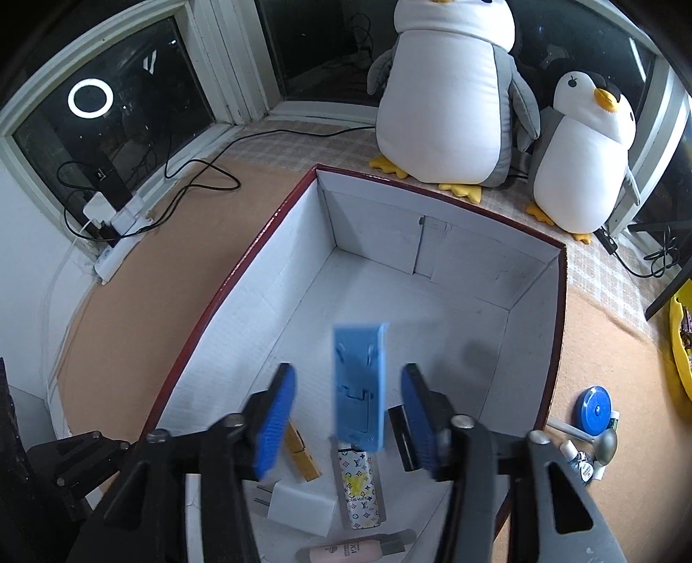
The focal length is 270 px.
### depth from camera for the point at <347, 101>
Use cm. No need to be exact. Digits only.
39

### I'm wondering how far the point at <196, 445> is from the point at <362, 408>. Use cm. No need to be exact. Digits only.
8

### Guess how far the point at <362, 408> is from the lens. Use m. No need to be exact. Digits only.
0.12

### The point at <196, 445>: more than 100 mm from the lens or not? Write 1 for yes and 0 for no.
0

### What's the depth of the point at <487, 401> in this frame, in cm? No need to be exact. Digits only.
18

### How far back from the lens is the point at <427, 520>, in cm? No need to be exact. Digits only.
15

